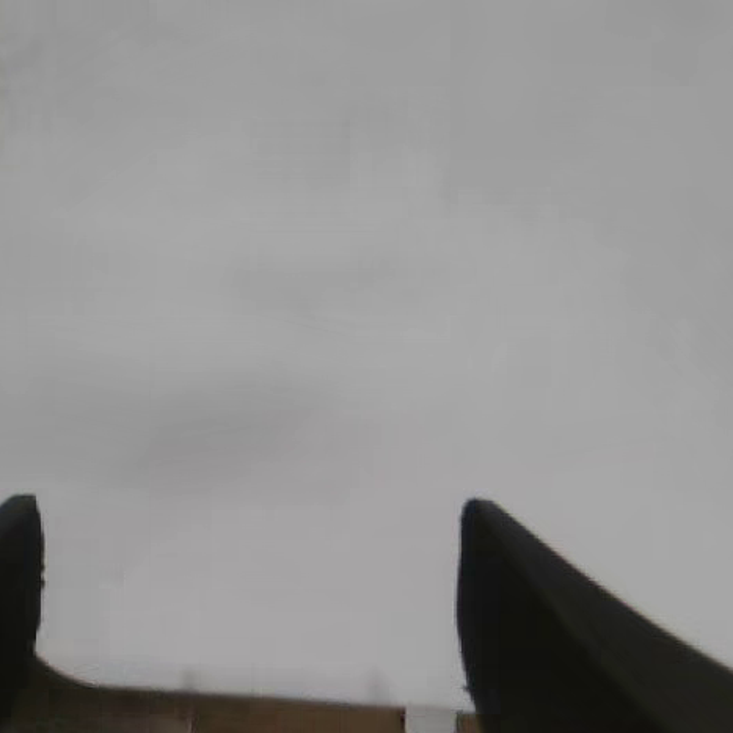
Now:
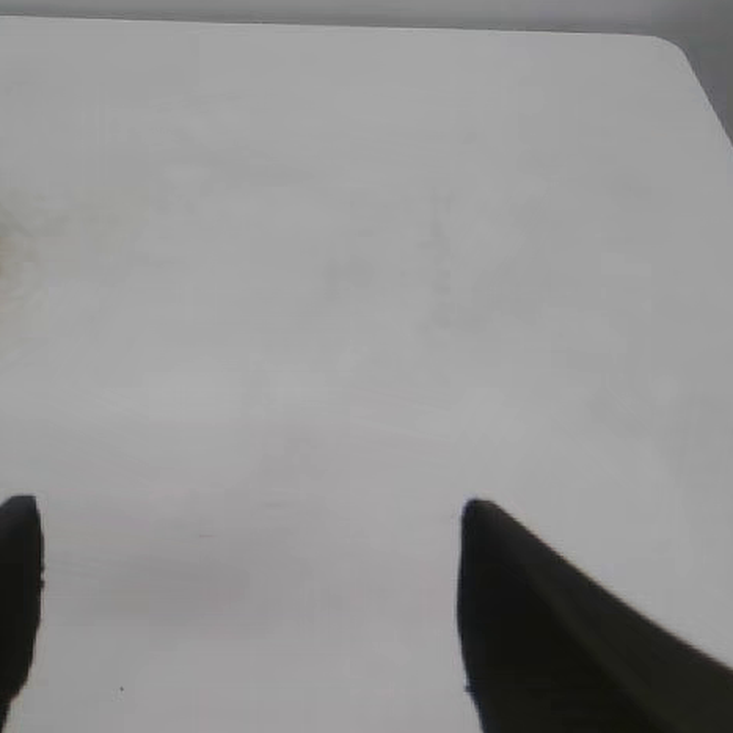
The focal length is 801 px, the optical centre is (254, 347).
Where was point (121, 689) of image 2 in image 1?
[127, 576]
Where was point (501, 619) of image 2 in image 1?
on the gripper
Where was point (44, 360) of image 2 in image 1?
[24, 221]
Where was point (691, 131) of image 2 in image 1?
out of view
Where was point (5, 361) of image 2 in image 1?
out of view
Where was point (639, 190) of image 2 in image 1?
out of view
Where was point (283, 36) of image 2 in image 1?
out of view
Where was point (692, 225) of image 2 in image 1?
out of view
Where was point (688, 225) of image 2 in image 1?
out of view
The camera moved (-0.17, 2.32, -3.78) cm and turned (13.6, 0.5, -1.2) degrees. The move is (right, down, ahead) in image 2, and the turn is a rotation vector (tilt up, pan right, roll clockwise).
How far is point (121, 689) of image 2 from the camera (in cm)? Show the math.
Match in image 1: (127, 576)
Lens distortion: small
Without the rotation = (127, 576) rotated by (-13.6, -0.5, 1.2) degrees = (99, 799)
Shift in y = 799 - 689 = 110 px
Pixels from centre = 799 - 347 = 452 px
Depth = (focal length × move down - pixels from centre × move ahead) / shift = (801 × 2.32 - 452 × (-3.78)) / 110 = (1858.32 - (-1708.56)) / 110 = 3566.88 / 110 = 32.4 cm
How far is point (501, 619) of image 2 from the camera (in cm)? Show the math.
Match in image 1: it moves with the camera, so can't triangulate
Estimated depth ≈ 10.4 cm
